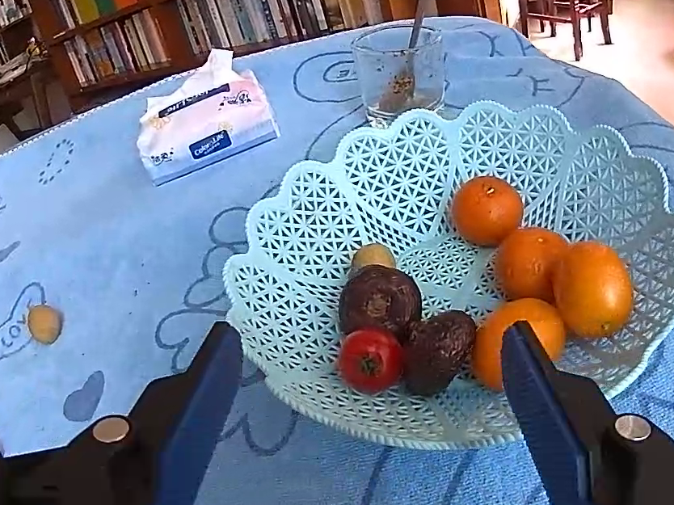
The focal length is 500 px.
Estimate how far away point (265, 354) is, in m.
0.199
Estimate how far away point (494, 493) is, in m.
0.165
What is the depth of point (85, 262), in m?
0.358
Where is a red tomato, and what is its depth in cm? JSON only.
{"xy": [369, 359], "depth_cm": 19.7}
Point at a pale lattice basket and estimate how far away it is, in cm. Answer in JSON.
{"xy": [535, 153], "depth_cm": 28.1}
